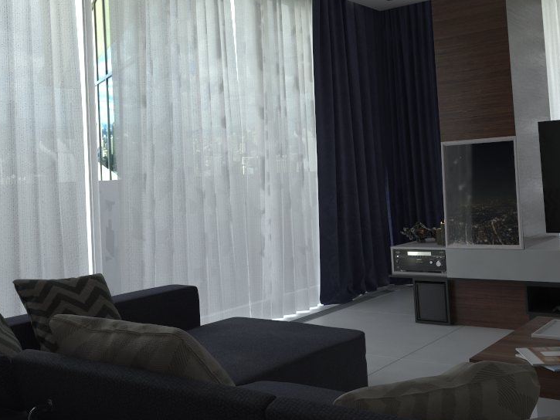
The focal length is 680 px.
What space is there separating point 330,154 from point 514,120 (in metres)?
1.70

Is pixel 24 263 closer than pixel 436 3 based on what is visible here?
Yes

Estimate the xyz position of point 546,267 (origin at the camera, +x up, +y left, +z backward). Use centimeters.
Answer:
(-34, -159, -415)

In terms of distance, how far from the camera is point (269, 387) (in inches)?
94.4

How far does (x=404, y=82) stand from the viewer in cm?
624

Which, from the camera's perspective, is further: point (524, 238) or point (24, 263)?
point (524, 238)

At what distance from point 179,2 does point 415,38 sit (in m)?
2.60

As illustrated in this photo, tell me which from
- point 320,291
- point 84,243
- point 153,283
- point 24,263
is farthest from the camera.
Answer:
point 320,291

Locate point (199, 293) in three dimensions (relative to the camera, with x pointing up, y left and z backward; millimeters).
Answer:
(-526, 510, -4392)

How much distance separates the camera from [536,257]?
4.18m

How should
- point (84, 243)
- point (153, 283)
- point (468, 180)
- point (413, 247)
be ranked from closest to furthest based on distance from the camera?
point (84, 243)
point (153, 283)
point (468, 180)
point (413, 247)

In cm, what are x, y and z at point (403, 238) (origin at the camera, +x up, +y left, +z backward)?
(-26, -114, -638)

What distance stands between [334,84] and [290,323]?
2.79 m

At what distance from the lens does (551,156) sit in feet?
14.0

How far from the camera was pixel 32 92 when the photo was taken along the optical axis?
3.47 metres

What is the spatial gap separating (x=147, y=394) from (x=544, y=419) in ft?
2.53

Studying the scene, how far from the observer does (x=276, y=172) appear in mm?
5039

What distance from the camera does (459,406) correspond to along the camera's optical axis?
49.7 inches

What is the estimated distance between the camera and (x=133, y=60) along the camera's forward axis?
396 cm

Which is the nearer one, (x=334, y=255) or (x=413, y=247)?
(x=413, y=247)

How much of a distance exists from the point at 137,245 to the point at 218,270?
716 mm

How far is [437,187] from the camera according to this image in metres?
6.11

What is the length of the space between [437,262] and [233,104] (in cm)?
175
